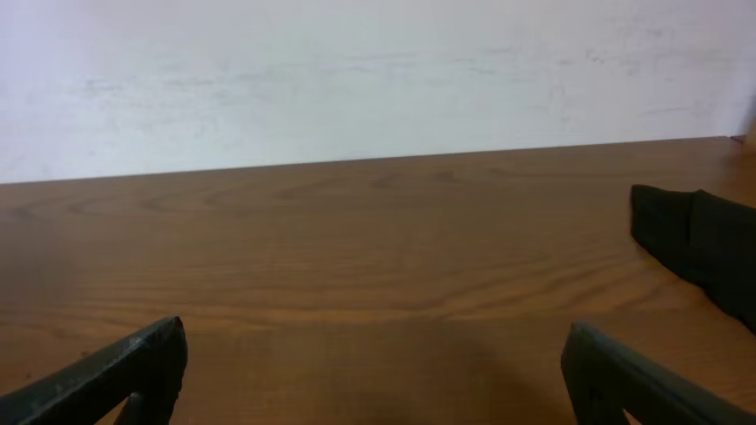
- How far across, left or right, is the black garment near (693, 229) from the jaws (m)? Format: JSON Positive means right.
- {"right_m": 0.318}
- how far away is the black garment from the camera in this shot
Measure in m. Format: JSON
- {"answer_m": 0.380}
